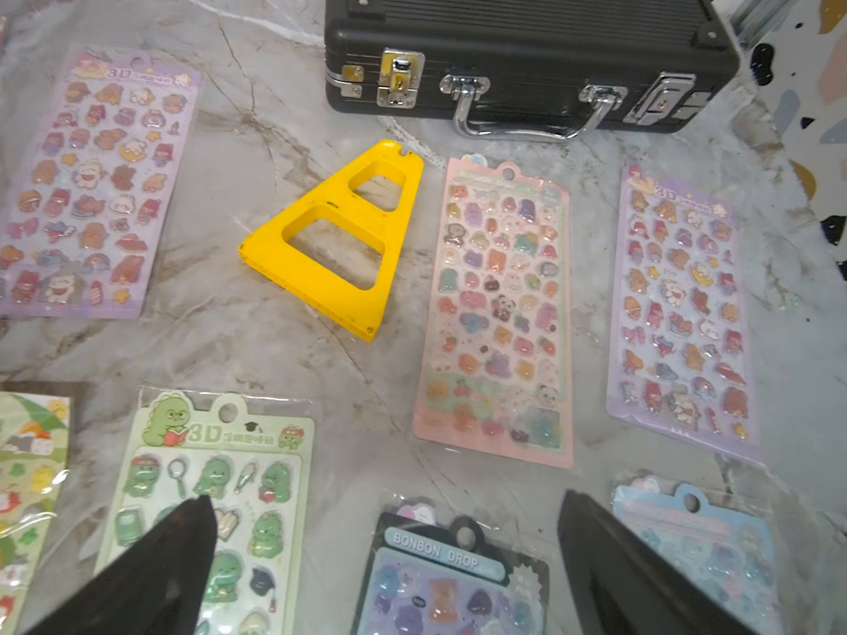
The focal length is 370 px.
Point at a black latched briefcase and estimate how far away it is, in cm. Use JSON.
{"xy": [523, 42], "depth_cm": 24.3}
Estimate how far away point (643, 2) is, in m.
0.273
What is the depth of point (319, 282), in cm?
21.7
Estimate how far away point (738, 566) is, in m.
0.203
